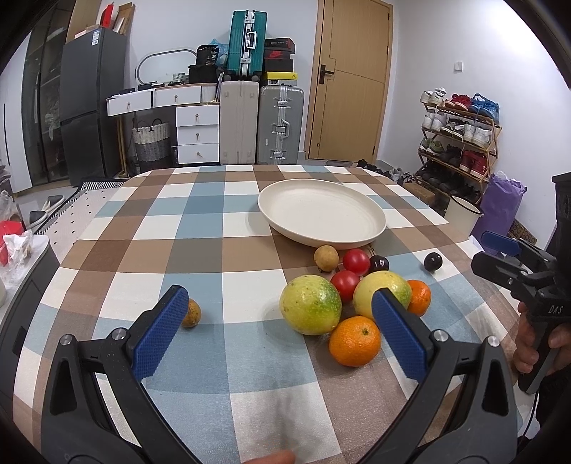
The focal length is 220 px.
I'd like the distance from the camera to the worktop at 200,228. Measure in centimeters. About 33.6 cm
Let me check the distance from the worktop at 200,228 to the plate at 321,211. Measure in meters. About 0.225 m
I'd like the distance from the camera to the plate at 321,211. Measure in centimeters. About 41.9 cm
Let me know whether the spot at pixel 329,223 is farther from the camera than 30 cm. Yes
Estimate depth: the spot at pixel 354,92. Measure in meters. About 2.278 m
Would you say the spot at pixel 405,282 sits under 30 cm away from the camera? Yes
